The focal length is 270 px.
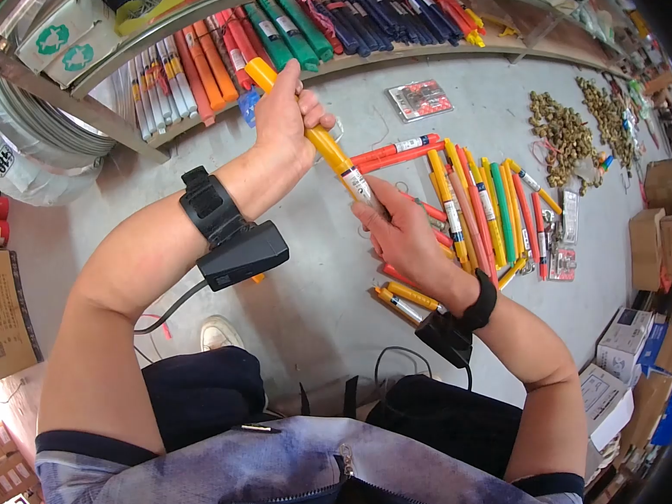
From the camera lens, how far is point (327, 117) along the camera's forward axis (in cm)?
22.4

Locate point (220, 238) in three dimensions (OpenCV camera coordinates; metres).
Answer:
(-0.090, -0.011, 0.194)

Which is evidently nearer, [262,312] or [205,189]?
[205,189]

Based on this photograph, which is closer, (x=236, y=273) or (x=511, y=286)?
(x=236, y=273)

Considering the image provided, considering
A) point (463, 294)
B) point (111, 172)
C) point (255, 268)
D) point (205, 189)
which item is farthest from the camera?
point (111, 172)

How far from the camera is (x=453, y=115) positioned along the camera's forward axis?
560 millimetres

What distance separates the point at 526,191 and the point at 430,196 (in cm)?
31.8

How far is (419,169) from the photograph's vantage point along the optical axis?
54.1cm

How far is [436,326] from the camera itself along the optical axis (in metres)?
0.254

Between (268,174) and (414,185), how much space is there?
41.2 centimetres

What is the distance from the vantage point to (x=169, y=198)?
17.9 cm

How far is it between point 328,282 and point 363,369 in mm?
204

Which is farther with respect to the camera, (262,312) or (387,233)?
(262,312)

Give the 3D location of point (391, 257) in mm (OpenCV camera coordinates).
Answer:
(51, 6, 245)

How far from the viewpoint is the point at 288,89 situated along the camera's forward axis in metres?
0.199

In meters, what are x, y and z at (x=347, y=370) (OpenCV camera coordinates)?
(0.027, 0.250, 0.524)

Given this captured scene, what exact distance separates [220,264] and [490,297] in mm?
242

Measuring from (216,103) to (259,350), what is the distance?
486mm

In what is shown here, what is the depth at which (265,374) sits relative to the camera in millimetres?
510

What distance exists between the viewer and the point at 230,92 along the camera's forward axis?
38.3cm

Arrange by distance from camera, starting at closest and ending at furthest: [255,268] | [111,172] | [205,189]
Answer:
[205,189] → [255,268] → [111,172]

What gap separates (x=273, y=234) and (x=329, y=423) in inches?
8.17

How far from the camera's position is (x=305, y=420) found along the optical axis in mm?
232
